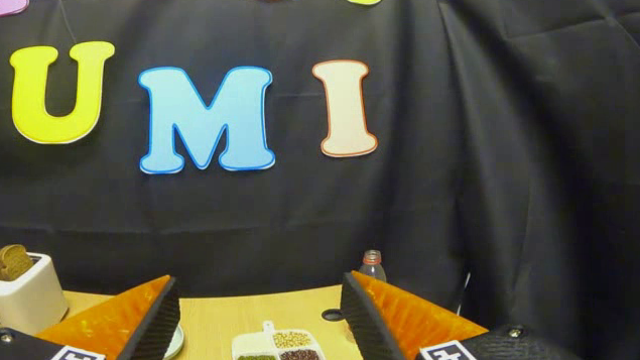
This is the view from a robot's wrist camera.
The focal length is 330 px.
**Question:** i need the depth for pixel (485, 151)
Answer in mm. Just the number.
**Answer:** 794

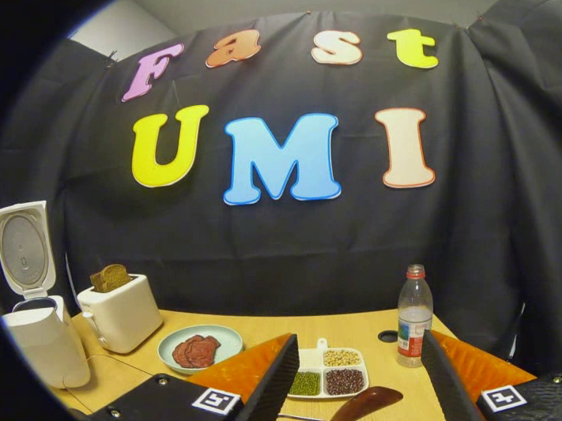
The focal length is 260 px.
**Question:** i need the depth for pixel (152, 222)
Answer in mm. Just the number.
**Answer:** 820

